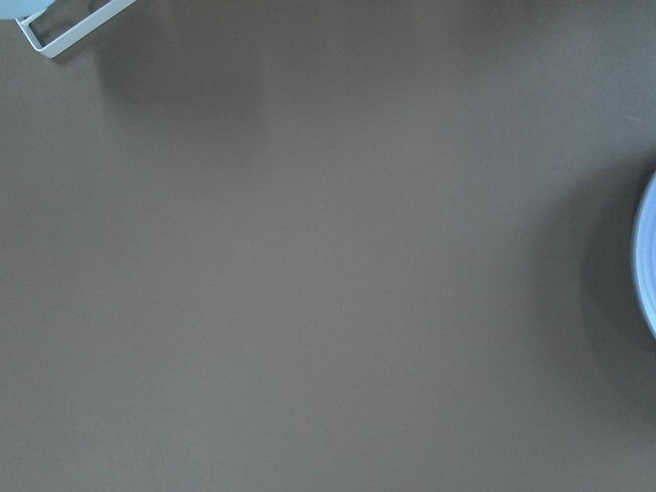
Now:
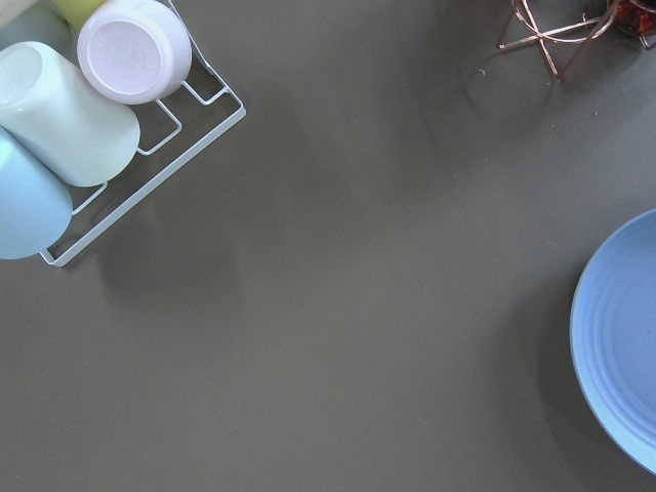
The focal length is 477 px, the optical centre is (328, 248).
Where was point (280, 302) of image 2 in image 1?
[309, 141]
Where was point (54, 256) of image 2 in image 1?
[42, 42]
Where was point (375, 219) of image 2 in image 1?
[436, 58]
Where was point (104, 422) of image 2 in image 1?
[93, 247]
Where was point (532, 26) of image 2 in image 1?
out of view
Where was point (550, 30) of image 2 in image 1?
out of view
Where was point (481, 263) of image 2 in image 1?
[549, 130]
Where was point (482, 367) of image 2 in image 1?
[526, 246]
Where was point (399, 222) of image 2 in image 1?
[464, 66]
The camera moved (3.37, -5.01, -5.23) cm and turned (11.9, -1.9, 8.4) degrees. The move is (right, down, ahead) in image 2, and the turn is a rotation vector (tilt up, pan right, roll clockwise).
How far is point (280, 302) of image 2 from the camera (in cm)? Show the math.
Same point in image 1: (309, 141)
Lens distortion: small
Corrected for the turn = (309, 141) rotated by (-11.9, 1.9, -8.4) degrees = (317, 244)
Disparity in y = 244 - 302 = -58 px
Pixels from centre = 244 - 248 = -4 px
Depth = (focal length × move down - pixels from centre × move ahead) / disparity = (477 × (-5.01) - (-4) × (-5.23)) / (-58) = (-2389.77 - 20.92) / (-58) = -2410.69 / (-58) = 41.6 cm
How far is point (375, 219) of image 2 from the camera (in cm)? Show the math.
Same point in image 1: (436, 58)
Lens distortion: small
Corrected for the turn = (436, 58) rotated by (-11.9, 1.9, -8.4) degrees = (425, 150)
Disparity in y = 150 - 219 = -69 px
Pixels from centre = 150 - 248 = -98 px
Depth = (focal length × move down - pixels from centre × move ahead) / disparity = (477 × (-5.01) - (-98) × (-5.23)) / (-69) = (-2389.77 - 512.54) / (-69) = -2902.31 / (-69) = 42.1 cm
